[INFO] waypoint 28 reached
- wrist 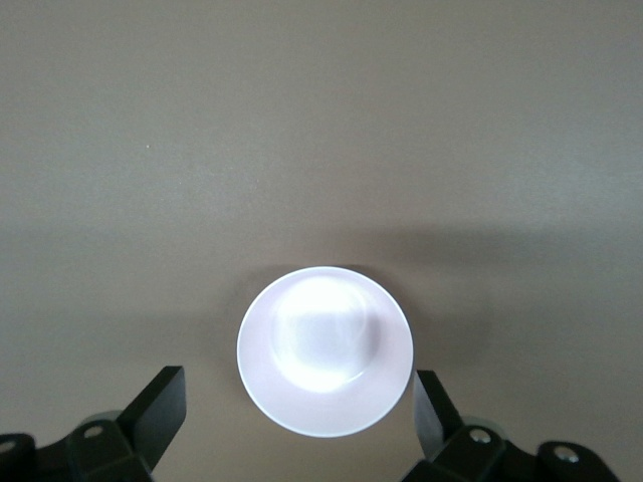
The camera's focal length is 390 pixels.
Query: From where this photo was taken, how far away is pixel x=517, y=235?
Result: 12 inches
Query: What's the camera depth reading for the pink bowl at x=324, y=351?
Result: 12 inches
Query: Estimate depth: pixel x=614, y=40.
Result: 11 inches
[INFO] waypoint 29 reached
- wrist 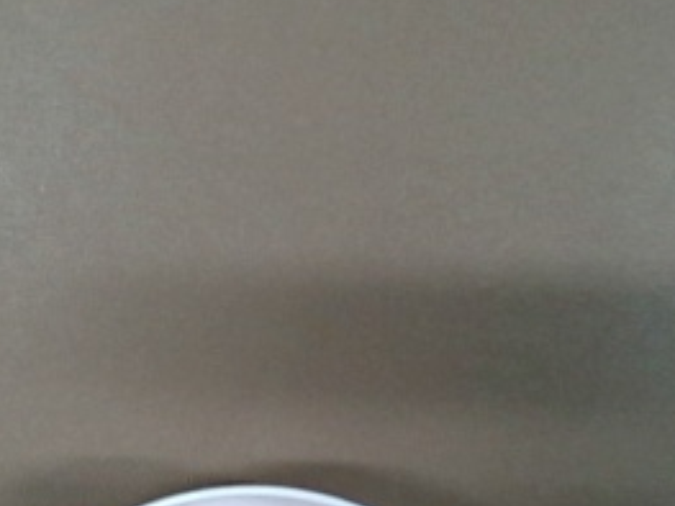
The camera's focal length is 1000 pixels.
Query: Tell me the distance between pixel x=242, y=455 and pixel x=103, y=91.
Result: 4 inches
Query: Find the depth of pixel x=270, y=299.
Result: 9 inches
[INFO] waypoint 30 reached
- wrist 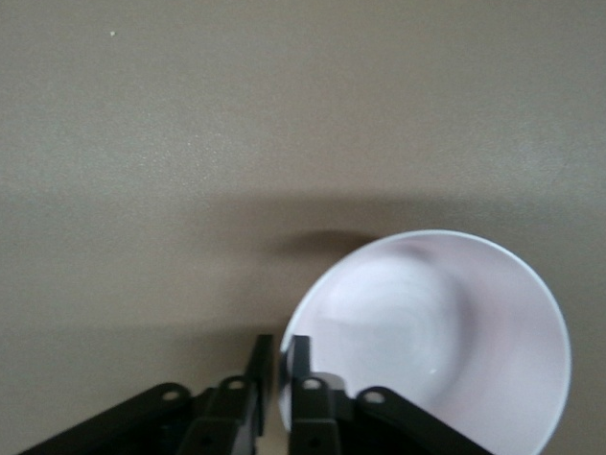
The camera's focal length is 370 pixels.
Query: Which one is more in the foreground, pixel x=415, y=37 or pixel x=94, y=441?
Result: pixel x=94, y=441
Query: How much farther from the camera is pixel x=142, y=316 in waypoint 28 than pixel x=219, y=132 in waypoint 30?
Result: 5 inches
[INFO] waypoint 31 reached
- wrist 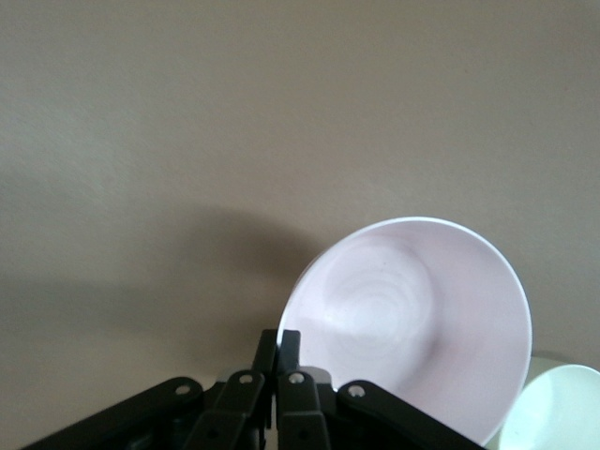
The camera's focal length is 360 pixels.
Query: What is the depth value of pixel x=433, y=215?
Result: 12 inches
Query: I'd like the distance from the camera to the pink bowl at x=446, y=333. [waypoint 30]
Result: 8 inches
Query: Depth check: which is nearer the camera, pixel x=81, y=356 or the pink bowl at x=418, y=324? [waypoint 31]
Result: the pink bowl at x=418, y=324
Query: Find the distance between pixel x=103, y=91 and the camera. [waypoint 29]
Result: 9 inches
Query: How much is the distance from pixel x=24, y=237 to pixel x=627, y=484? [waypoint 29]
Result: 6 inches
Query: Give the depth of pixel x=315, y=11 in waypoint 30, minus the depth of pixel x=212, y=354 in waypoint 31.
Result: -3 inches
